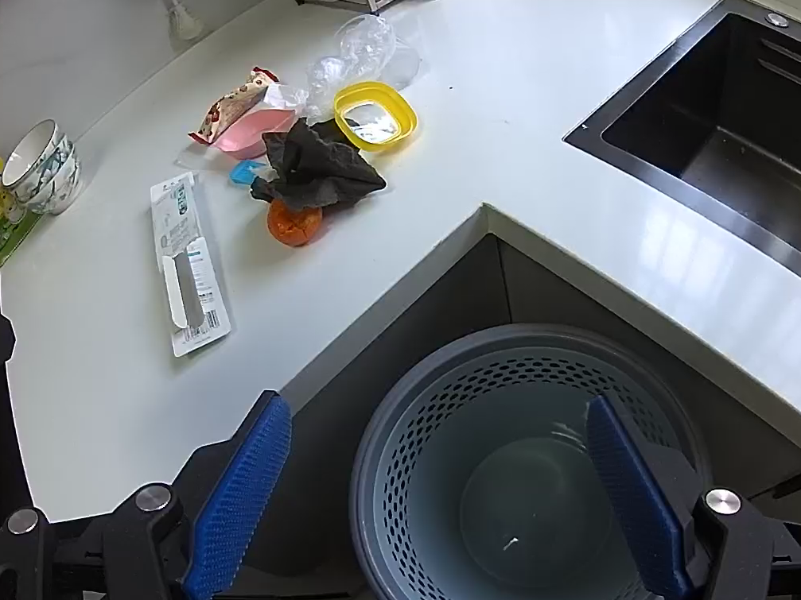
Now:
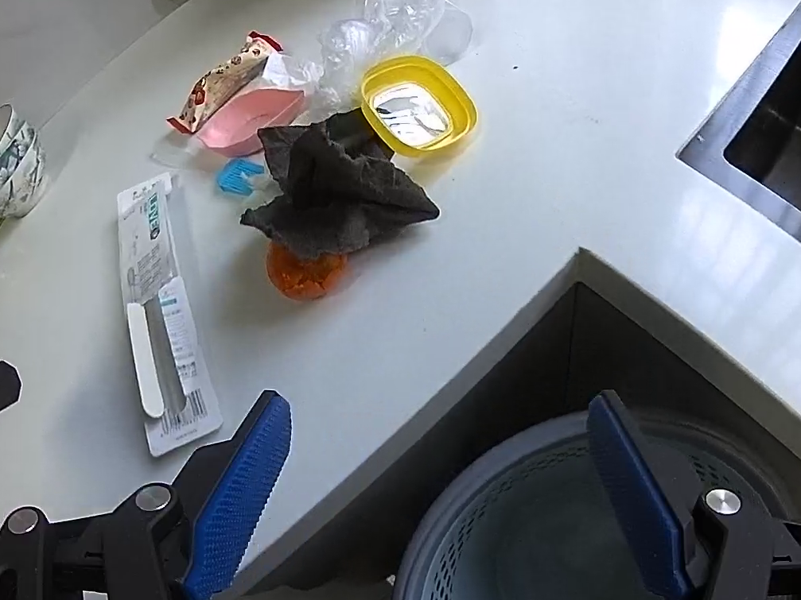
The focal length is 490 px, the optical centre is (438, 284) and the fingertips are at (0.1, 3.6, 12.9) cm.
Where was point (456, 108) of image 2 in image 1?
[403, 117]
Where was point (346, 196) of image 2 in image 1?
[321, 173]
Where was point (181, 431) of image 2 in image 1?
[200, 338]
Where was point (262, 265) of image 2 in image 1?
[264, 222]
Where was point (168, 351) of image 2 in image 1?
[192, 287]
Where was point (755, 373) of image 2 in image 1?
[647, 301]
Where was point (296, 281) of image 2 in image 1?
[287, 228]
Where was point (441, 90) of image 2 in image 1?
[393, 105]
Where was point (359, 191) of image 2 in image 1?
[329, 167]
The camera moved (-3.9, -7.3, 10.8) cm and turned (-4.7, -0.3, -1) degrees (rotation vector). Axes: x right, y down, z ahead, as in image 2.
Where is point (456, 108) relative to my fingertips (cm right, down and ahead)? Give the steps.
Same point in image 1: (403, 117)
Lens distortion: too large to triangulate
Estimated depth ~ 31.4 cm
Right of the camera ~ 1.2 cm
Down from the camera ~ -11.9 cm
Offset = (right, down, depth) - fingertips = (1.2, -11.9, 31.4) - (0.1, 3.6, 12.9) = (1.1, -15.5, 18.5) cm
Between the fingers? no
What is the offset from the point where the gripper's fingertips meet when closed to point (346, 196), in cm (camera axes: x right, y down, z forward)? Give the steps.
Same point in image 1: (321, 173)
Lens distortion: too large to triangulate
Estimated depth ~ 25.0 cm
Right of the camera ~ -4.8 cm
Down from the camera ~ -4.6 cm
Offset = (right, down, depth) - fingertips = (-4.8, -4.6, 25.0) - (0.1, 3.6, 12.9) = (-4.9, -8.2, 12.1) cm
Between the fingers? no
